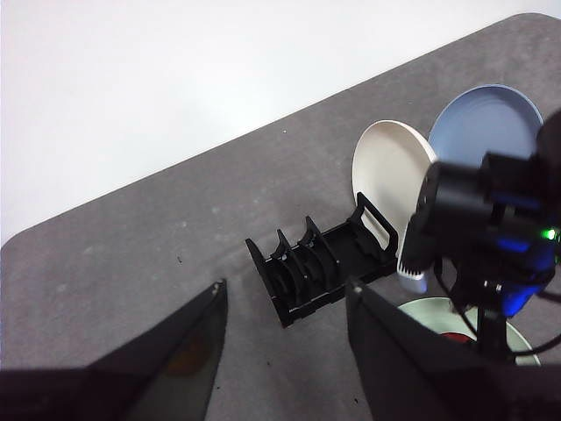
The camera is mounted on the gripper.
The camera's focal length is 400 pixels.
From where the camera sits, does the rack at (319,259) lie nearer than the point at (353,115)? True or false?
True.
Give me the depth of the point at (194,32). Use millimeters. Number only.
745
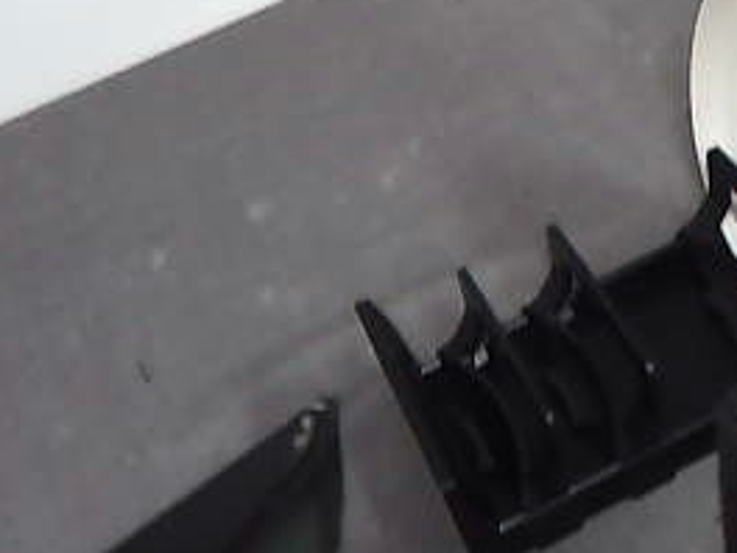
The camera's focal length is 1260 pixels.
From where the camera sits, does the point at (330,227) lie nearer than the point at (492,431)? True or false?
False.
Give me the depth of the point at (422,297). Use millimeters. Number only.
704
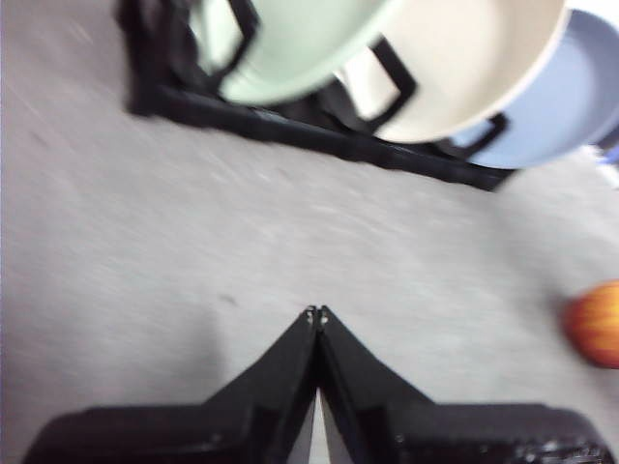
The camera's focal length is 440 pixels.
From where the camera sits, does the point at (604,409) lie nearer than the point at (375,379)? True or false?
False.
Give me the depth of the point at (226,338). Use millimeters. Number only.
206
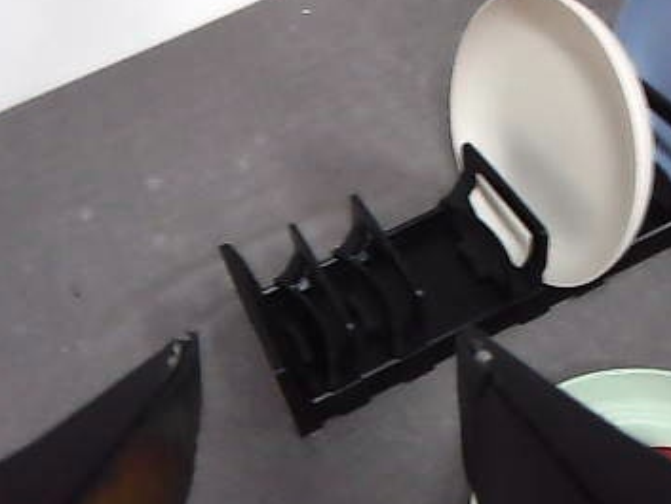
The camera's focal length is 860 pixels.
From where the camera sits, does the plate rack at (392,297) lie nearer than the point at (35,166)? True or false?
True.
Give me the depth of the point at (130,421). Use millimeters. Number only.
101
